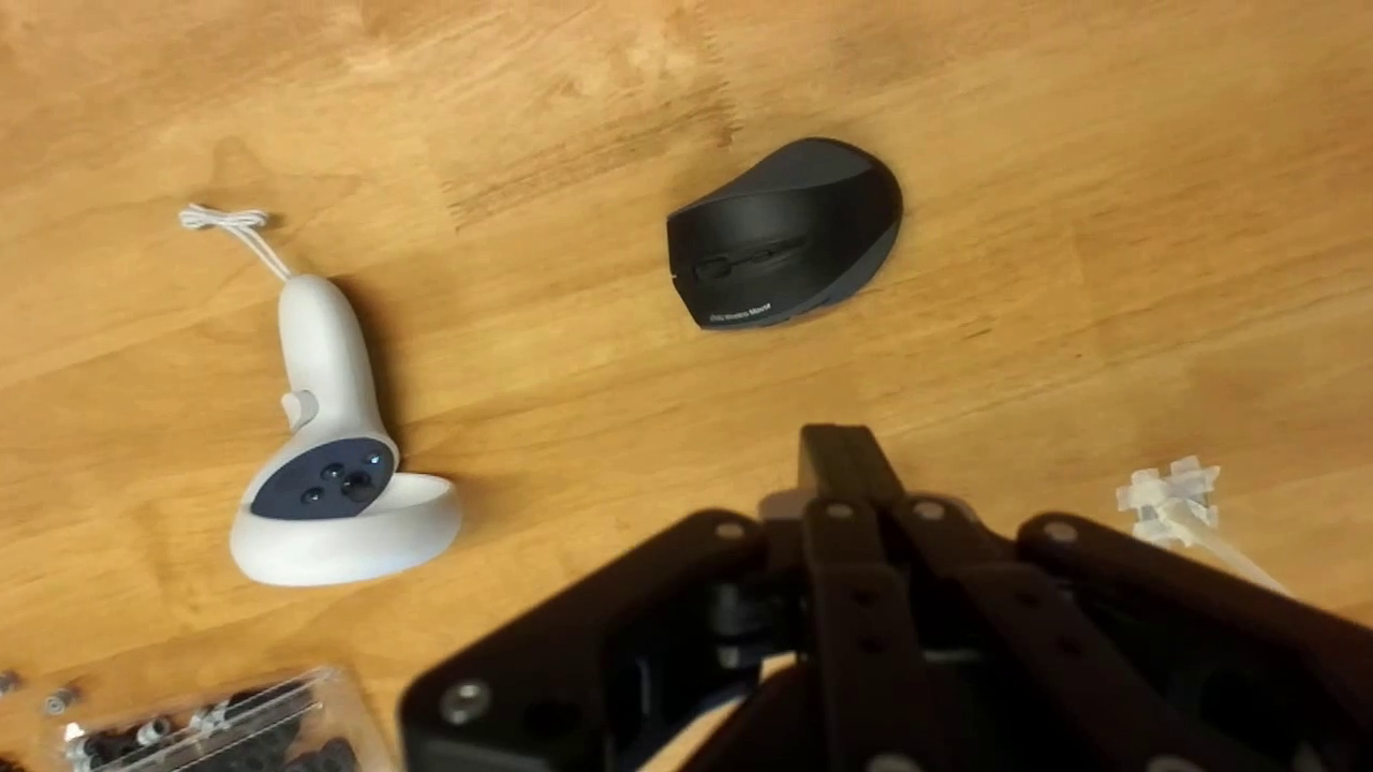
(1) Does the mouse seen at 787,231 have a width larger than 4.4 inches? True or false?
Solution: False
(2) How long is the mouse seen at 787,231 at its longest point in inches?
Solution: 4.0 inches
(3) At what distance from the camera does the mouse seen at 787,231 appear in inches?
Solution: 12.6 inches
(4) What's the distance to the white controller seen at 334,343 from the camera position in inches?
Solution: 13.7 inches
